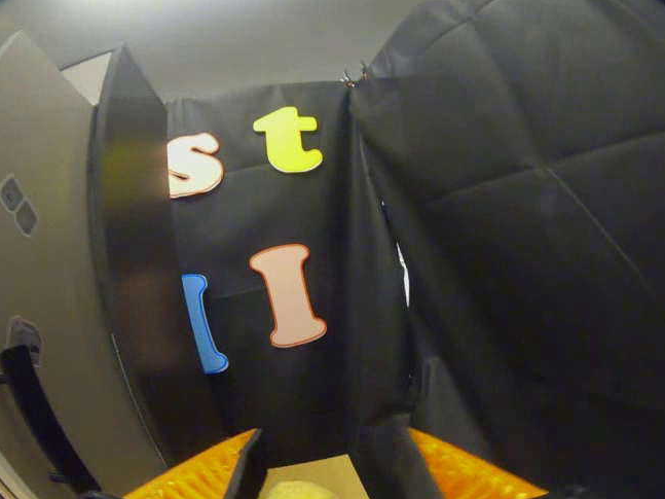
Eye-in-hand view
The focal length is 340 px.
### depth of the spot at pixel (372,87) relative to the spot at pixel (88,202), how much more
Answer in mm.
550

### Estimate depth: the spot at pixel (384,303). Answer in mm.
857

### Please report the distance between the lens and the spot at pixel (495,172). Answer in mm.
476

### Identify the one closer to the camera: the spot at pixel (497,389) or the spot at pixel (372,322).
spot at pixel (497,389)

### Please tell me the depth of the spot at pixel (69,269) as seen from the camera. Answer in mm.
266

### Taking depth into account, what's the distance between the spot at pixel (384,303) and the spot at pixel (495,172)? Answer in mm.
504

